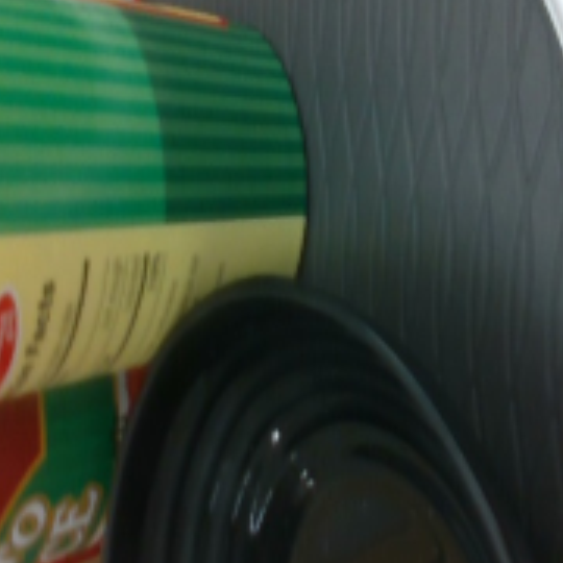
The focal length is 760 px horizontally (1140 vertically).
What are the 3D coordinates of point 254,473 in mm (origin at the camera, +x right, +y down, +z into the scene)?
(-7, 35, 209)

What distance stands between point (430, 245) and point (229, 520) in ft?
0.25

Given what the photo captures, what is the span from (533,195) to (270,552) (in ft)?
0.32

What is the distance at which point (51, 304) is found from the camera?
0.17 m

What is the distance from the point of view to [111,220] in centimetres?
17.0

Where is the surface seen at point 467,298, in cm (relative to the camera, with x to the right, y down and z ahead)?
(4.4, 0.3, 18.0)

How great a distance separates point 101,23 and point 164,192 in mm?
29

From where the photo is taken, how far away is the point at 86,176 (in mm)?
165

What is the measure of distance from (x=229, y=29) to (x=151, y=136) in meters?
0.04

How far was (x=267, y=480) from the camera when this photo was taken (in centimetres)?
20.9

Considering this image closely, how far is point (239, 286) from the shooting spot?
0.561 ft

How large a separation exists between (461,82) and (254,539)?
0.10 metres

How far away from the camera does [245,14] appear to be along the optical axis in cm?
22.6

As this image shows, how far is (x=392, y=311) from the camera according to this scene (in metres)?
0.19

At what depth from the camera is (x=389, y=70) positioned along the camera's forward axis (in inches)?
7.58

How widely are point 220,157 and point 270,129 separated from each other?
0.02m

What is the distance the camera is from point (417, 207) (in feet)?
0.62

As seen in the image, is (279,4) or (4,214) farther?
(279,4)

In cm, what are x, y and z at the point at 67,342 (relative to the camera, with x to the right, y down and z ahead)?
(-4.7, 0.9, 17.2)
